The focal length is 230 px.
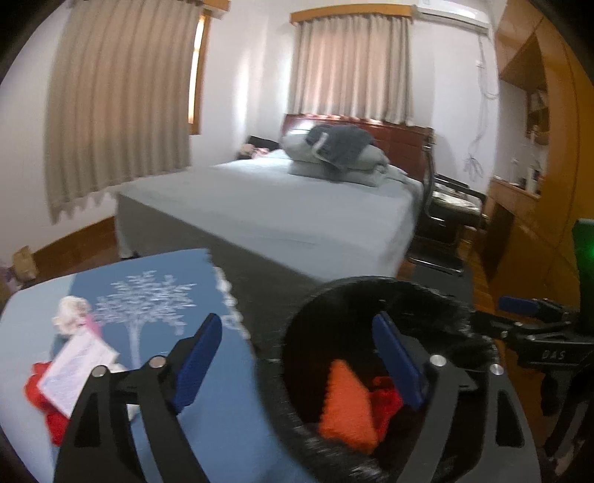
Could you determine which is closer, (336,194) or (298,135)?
(336,194)

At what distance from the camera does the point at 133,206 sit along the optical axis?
1.090m

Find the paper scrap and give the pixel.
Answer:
[75,367]

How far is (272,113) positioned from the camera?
2629mm

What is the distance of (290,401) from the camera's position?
0.185 metres

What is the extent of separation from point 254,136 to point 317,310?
3.132 metres

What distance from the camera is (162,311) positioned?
295 mm

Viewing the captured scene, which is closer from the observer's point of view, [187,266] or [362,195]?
[187,266]

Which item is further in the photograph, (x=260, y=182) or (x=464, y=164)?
(x=464, y=164)

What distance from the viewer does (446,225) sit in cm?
167.7

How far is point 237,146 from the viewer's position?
2704mm

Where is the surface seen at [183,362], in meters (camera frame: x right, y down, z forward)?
(-0.044, 0.043, 0.074)

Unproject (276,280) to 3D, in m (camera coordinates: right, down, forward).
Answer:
(-0.054, 0.073, 0.605)

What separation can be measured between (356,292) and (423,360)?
0.293 m

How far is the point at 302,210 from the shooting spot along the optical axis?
0.847m

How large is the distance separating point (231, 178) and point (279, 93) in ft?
6.516

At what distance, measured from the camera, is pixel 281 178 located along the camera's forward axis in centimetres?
145.9

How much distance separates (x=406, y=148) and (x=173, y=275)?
7.541 feet
